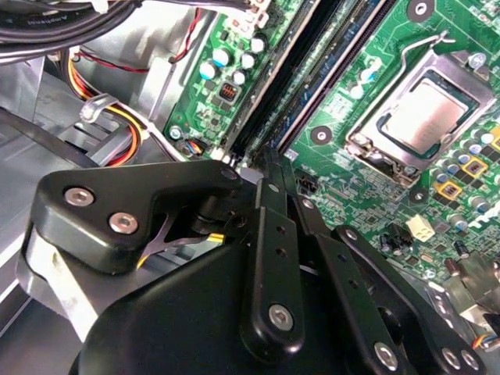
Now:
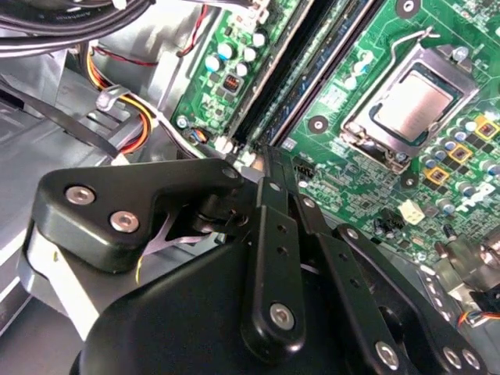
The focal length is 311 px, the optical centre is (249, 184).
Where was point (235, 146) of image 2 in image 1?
[232, 159]
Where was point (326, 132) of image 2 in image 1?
[330, 143]
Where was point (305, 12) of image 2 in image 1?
[308, 16]
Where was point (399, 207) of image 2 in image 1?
[407, 222]
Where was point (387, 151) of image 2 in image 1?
[395, 164]
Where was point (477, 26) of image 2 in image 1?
[496, 31]
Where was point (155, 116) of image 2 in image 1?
[145, 128]
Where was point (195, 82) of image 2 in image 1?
[189, 90]
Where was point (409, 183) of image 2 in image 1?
[418, 197]
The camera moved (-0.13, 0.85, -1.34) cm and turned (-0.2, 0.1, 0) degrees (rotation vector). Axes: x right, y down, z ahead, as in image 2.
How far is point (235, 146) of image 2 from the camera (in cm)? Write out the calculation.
Match in image 1: (232, 159)
Lens distortion: small
Without the rotation = (232, 159) rotated by (0.2, -0.1, 0) degrees = (231, 158)
Disparity in y = 158 - 146 = 12 px
Pixels from centre = 158 - 184 = -26 px
Depth = (focal length * move down - pixels from centre * move ahead) / disparity = (311 * 0.85 - (-26) * (-1.34)) / 12 = (264.35 - 34.84) / 12 = 229.51 / 12 = 19.1 cm
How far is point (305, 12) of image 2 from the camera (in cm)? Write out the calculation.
Match in image 1: (308, 16)
Lens distortion: small
Without the rotation = (308, 16) rotated by (0.2, -0.1, 0) degrees = (308, 15)
Disparity in x = 308 - 305 = 3 px, too small to triangulate
Depth ~ 15.3 cm
